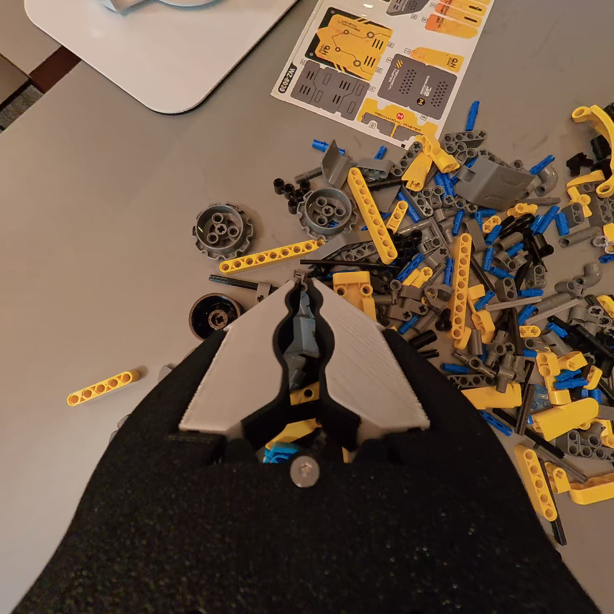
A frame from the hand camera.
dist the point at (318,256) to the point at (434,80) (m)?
0.170

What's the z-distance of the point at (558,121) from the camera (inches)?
7.6

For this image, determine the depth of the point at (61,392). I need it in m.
0.163

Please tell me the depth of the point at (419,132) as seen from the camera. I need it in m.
0.191

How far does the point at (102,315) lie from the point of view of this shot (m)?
0.170

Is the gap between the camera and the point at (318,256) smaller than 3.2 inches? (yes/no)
no

